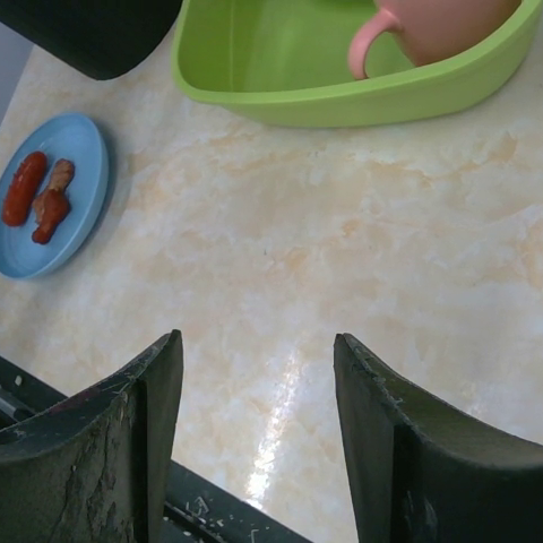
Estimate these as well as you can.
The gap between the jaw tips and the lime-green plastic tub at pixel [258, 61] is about 37 cm.
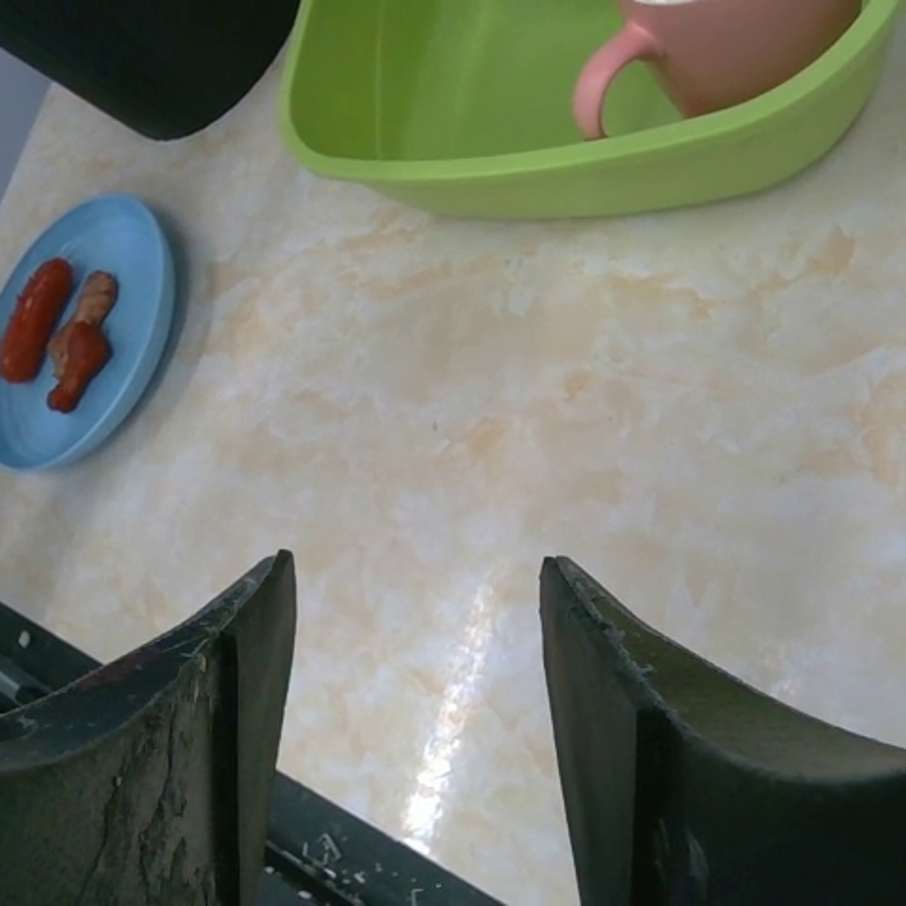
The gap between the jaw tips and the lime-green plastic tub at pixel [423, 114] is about 36 cm.
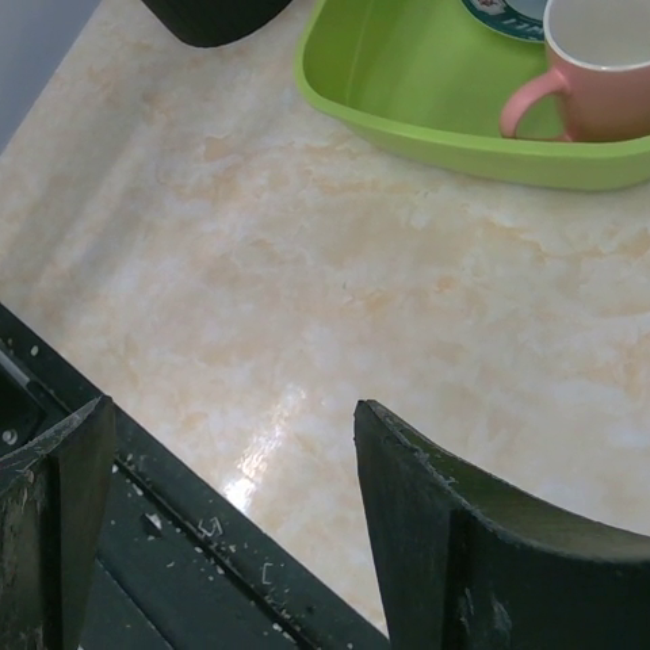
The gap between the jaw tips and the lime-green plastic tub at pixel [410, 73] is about 41 cm.
